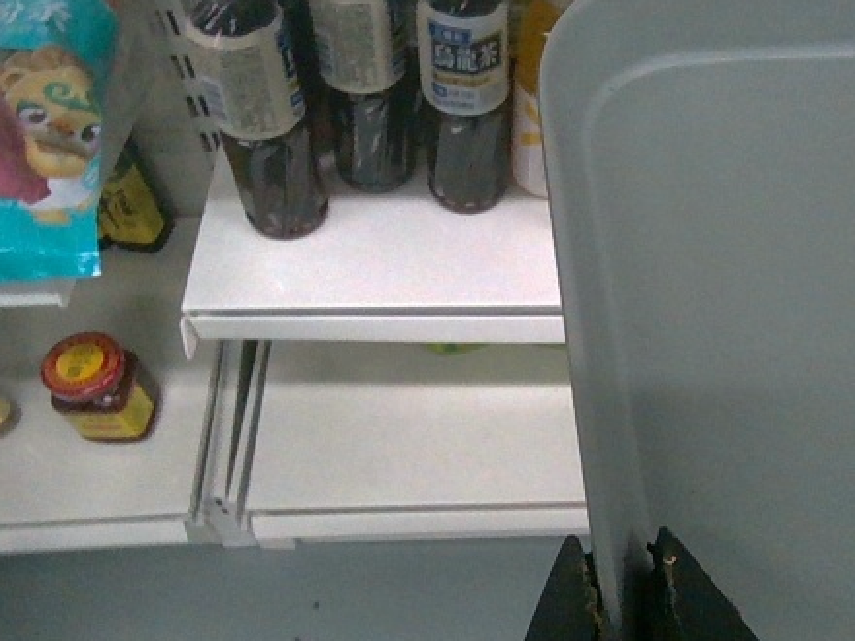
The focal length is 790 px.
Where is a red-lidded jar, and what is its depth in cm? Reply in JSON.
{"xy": [98, 383], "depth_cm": 72.5}
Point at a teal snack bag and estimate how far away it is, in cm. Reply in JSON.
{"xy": [12, 49], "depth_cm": 56.8}
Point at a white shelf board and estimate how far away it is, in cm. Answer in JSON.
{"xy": [405, 270], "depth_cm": 61.9}
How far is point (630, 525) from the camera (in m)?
0.097
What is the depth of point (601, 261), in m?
0.129
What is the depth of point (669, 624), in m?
0.080
